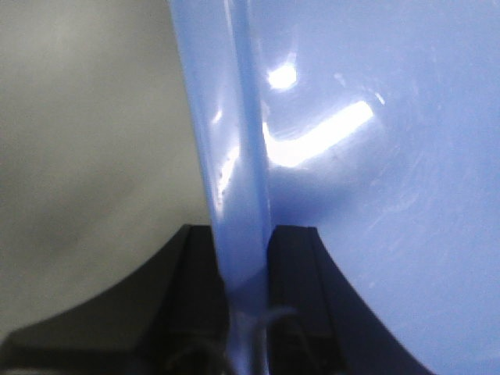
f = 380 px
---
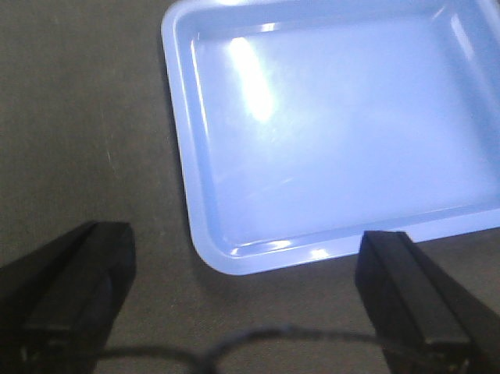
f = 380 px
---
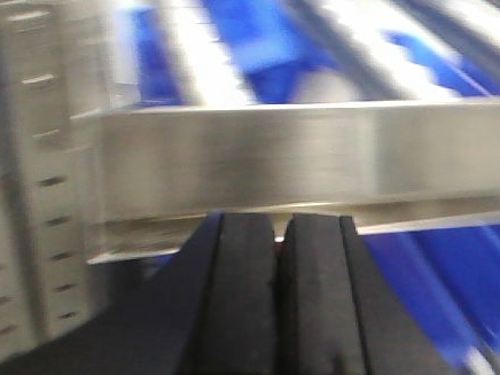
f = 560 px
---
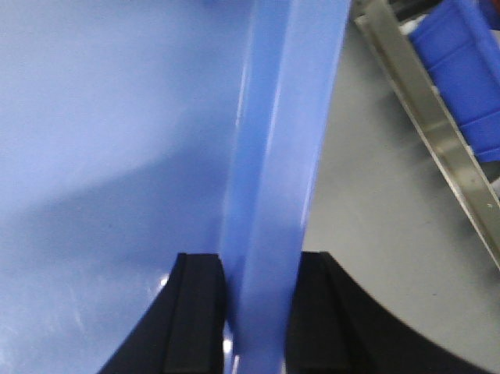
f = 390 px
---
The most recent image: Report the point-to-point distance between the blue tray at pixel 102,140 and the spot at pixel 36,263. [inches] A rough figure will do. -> 2
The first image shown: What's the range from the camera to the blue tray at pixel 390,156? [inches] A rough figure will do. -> 6
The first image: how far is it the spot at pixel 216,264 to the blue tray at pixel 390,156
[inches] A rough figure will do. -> 3
